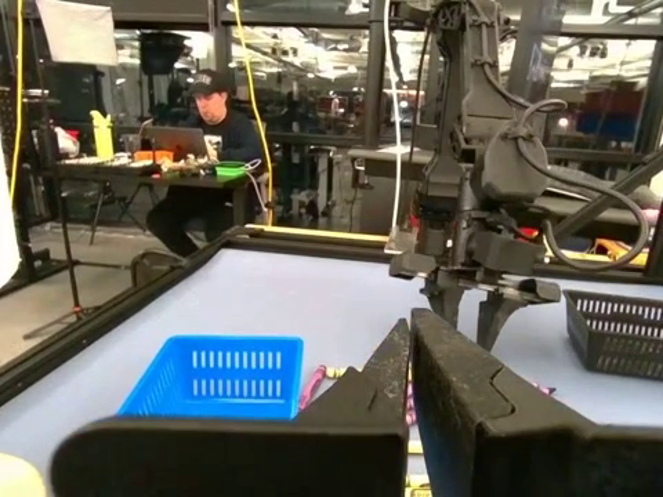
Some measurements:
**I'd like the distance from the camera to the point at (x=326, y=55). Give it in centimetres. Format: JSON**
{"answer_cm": 304.1}

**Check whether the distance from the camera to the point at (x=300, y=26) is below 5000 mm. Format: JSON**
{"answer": true}

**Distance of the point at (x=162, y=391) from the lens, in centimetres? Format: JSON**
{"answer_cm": 34.1}

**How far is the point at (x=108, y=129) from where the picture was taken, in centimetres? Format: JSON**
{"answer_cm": 207.9}

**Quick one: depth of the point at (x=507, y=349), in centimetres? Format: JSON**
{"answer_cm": 48.2}

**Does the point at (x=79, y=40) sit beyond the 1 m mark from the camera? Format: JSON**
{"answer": true}

